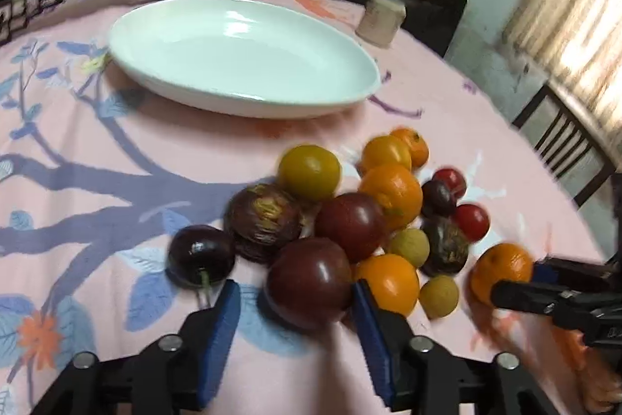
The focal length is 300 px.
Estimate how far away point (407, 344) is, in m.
0.075
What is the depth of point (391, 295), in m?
0.127
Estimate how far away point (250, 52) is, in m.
0.275
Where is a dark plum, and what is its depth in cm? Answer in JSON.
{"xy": [309, 288], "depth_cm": 11.2}
